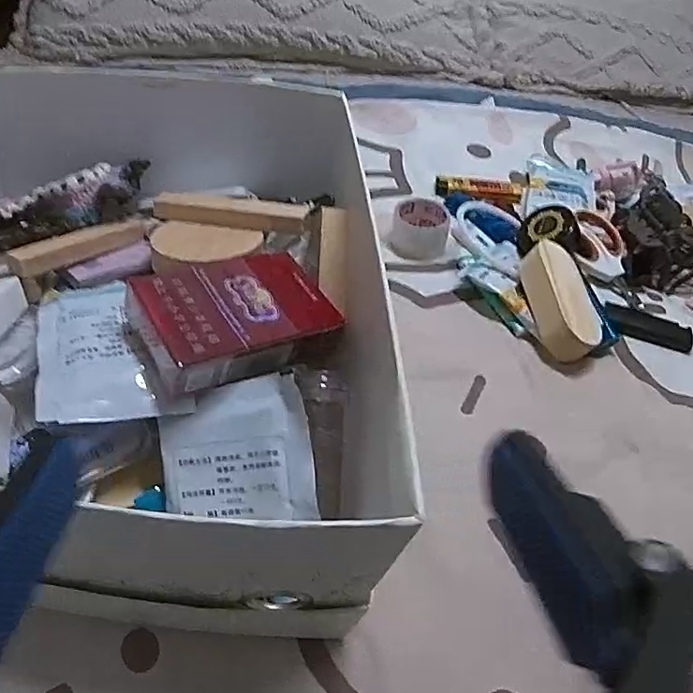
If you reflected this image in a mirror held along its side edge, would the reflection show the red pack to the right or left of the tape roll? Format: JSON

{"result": "right"}

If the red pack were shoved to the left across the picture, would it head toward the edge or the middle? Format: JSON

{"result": "the edge"}

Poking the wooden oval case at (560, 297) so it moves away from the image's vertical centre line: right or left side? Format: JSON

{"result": "left"}

